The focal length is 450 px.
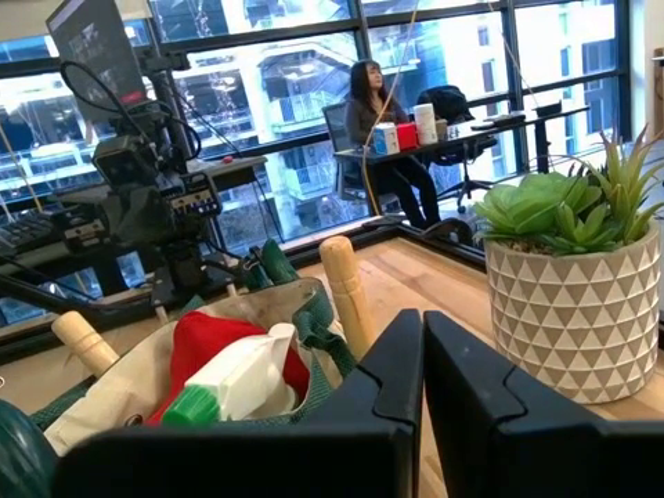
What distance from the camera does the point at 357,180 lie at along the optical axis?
2.926m

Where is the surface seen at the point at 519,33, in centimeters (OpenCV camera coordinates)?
(181.2, -208.1, 413.7)

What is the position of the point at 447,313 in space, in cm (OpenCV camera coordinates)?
(13.7, 7.6, 51.7)

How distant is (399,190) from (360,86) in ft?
2.225

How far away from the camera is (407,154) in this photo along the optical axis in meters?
2.504

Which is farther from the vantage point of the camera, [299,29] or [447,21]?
[447,21]

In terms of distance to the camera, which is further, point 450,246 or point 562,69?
point 562,69

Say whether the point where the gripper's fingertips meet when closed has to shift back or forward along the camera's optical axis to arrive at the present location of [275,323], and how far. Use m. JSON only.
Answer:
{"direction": "forward", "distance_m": 0.186}

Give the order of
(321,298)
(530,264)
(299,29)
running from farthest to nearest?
(299,29) → (530,264) → (321,298)

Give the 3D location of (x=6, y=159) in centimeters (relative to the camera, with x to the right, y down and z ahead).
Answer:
(-202.1, -55.8, 303.5)

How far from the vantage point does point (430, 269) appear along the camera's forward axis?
0.650m

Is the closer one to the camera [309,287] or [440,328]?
[440,328]

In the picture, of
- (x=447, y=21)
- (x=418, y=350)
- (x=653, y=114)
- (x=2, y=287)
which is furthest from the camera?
(x=653, y=114)

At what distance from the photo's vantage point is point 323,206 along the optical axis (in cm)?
370.0

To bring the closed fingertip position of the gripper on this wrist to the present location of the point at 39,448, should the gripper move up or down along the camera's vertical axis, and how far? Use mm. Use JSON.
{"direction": "down", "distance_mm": 53}

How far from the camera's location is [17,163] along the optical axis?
302.8cm

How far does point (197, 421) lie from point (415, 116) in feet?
8.499

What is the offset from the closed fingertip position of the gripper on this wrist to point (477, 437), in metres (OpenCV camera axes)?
(-0.002, 0.008, -0.045)

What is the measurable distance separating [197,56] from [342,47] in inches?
43.42

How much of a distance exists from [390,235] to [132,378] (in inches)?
24.78

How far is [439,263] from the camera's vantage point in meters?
0.666

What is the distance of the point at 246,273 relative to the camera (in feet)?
1.065

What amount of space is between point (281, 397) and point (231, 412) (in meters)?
0.043

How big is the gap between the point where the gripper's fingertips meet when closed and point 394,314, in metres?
0.444

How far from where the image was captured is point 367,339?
24.2 centimetres

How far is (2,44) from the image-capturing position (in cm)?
288.0

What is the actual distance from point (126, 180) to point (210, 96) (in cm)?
307.4
